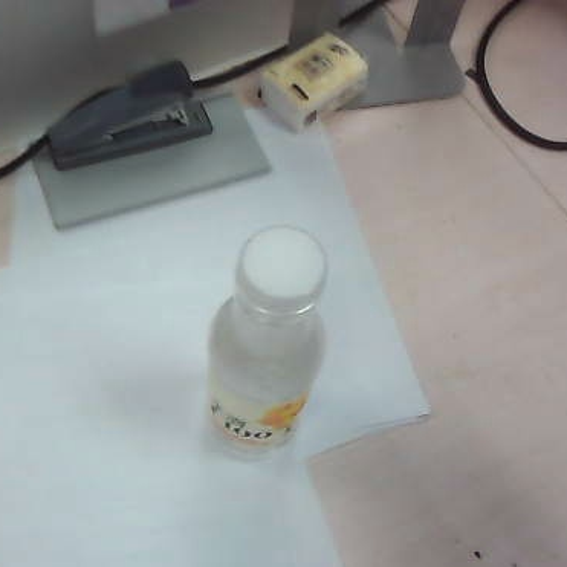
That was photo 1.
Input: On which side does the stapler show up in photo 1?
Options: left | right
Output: left
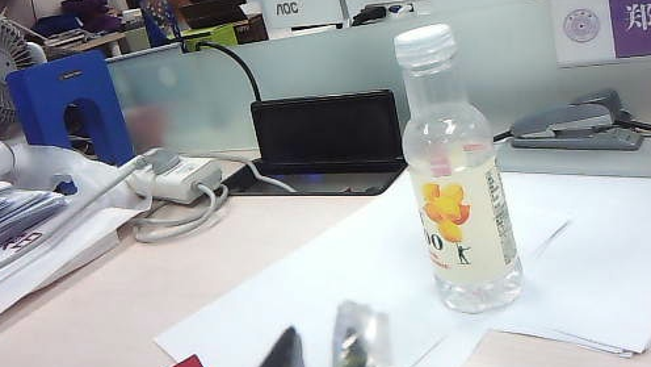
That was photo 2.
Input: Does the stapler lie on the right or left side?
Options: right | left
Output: right
